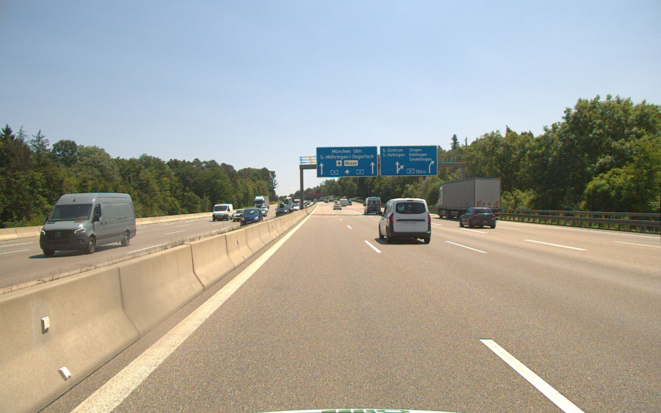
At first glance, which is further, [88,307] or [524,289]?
[524,289]

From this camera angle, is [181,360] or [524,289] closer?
[181,360]

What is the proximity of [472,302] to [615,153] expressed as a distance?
52972 millimetres

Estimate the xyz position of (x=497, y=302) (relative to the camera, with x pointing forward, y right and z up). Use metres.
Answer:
(8.93, 2.59, -1.51)

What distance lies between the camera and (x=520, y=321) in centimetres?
741

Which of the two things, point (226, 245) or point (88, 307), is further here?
point (226, 245)

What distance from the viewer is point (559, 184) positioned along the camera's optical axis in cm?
5806

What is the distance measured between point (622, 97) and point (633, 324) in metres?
58.5

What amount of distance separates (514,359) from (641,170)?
42.4 metres

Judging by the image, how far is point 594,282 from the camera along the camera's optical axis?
1107cm

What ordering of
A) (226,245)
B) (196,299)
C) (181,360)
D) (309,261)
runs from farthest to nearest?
(309,261), (226,245), (196,299), (181,360)

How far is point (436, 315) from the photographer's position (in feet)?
25.7

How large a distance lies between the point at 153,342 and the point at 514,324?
14.5 feet

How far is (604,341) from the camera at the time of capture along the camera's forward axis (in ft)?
20.6

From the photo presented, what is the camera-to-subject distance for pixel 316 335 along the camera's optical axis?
660 cm

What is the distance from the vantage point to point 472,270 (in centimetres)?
1314

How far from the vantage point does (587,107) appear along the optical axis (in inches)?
2291

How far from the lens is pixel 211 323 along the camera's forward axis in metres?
7.15

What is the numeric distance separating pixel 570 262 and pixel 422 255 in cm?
421

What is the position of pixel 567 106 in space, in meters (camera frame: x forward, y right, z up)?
(58.47, 24.40, 9.64)

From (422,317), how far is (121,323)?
12.8 feet

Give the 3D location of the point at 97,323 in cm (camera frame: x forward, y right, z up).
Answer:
(546, -234, -112)

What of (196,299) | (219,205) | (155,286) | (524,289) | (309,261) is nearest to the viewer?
(155,286)
